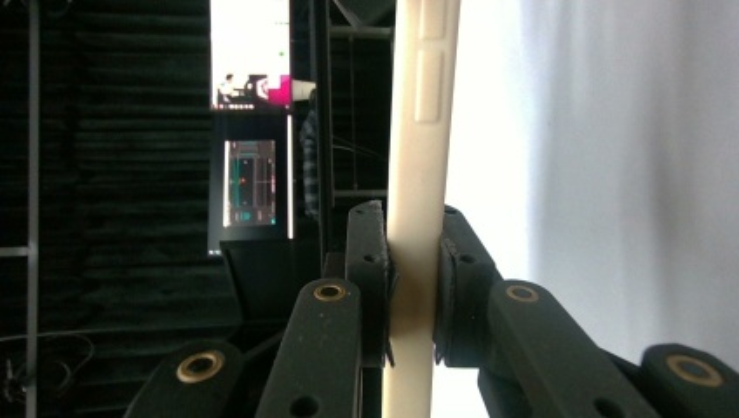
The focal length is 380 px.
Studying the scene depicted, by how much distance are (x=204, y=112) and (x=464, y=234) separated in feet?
6.841

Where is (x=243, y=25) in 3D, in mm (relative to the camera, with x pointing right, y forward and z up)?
(-564, 1676, 820)

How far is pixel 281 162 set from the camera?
1.628m

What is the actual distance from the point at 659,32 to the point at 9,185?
8.189 ft

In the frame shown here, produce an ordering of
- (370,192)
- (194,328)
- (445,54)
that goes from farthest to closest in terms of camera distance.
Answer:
(194,328) → (370,192) → (445,54)

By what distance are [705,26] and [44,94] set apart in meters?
2.511

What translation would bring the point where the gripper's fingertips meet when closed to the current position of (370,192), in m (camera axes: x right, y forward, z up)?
(-0.007, 1.554, 0.081)

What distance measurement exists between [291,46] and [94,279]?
145.8cm

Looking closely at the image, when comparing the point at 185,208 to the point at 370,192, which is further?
the point at 185,208

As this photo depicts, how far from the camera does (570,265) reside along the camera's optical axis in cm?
18.8

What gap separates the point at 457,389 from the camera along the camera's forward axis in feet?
1.109

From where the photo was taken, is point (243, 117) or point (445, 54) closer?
point (445, 54)

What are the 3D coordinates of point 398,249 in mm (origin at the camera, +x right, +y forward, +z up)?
(7, 88, -9)

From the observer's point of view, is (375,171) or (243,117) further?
(375,171)

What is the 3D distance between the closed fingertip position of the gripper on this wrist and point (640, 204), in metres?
0.104

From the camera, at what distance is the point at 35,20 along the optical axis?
1.838 metres

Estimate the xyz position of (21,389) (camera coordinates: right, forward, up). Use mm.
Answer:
(-1591, 1723, -824)

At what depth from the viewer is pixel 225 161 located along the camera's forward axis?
5.323 ft

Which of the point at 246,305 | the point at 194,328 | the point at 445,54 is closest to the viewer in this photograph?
the point at 445,54

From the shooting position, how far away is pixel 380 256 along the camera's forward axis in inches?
3.20

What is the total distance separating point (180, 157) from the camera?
189.2cm

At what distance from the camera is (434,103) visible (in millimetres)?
83

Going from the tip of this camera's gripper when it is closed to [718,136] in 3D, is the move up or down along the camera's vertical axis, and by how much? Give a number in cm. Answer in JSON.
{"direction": "up", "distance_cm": 3.1}

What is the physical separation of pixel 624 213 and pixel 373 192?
1524 millimetres

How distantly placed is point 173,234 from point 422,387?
6.640 feet

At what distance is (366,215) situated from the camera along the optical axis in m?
0.107

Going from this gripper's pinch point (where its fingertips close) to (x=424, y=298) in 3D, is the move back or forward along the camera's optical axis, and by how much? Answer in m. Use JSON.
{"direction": "back", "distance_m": 0.025}
